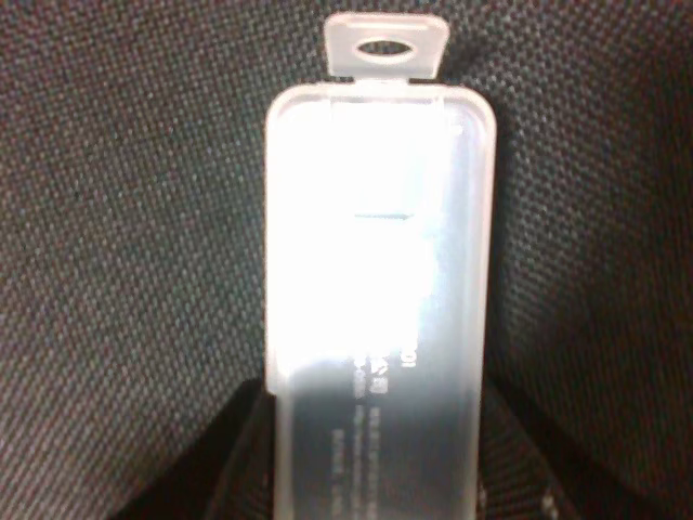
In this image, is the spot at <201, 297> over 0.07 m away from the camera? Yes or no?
yes

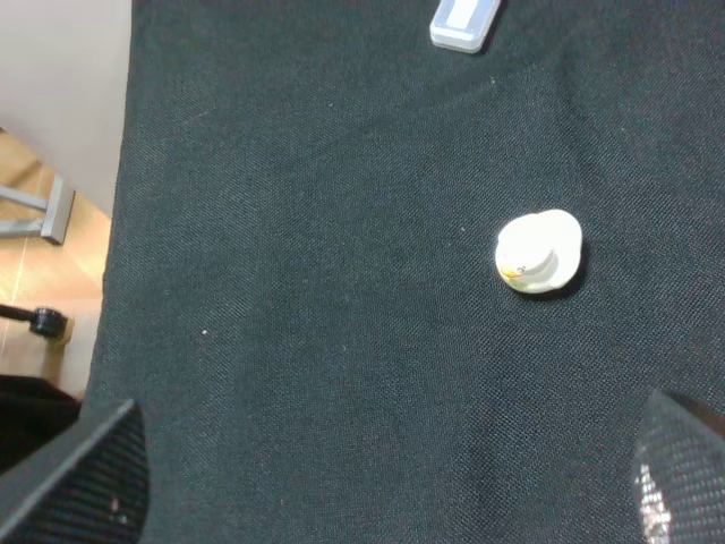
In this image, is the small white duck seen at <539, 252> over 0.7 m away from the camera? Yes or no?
no

